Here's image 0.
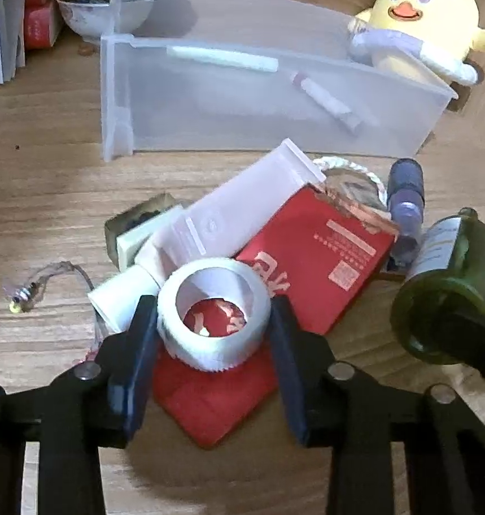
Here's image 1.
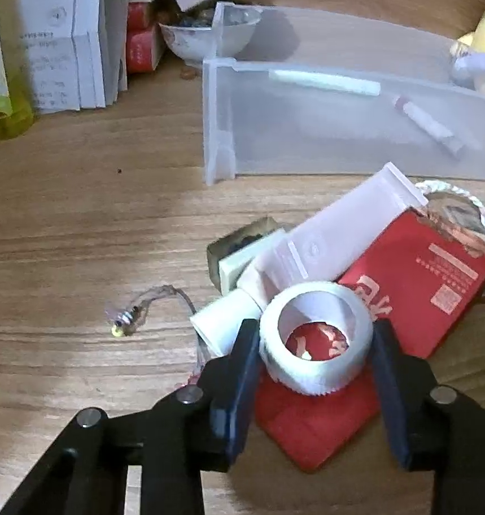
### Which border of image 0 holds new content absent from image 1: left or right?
right

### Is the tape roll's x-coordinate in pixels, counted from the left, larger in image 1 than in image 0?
yes

